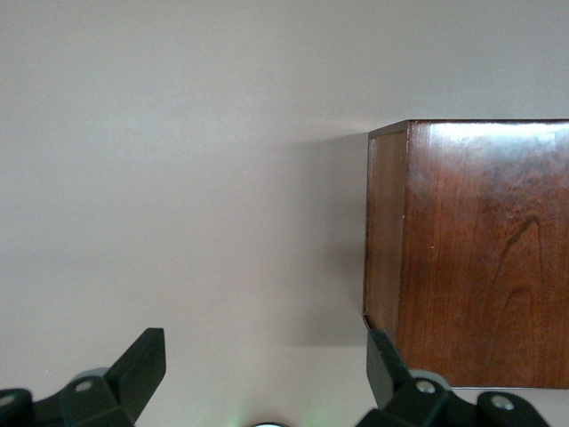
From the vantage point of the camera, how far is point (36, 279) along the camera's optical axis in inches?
26.00

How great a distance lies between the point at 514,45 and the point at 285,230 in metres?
0.500

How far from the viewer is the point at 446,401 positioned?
10.1cm

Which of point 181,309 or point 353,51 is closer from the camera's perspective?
point 353,51

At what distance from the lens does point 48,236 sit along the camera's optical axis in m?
0.646

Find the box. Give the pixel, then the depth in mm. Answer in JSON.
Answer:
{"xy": [471, 258], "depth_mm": 420}

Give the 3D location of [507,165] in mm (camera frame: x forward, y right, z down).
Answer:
(401, 258, -60)

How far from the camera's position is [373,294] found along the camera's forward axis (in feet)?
1.890

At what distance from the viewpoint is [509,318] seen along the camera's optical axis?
0.433 meters

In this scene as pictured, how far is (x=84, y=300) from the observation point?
66.6 centimetres

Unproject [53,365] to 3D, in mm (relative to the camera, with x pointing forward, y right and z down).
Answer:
(691, -472, 299)

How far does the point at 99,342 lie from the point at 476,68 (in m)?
0.865

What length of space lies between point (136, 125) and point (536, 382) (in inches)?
28.48

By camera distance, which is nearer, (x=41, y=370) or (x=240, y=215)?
(x=240, y=215)

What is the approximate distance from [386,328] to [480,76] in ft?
1.485

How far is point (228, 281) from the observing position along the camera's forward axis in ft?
2.150

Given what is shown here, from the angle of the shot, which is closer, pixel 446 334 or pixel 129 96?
pixel 446 334

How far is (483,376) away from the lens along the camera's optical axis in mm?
447
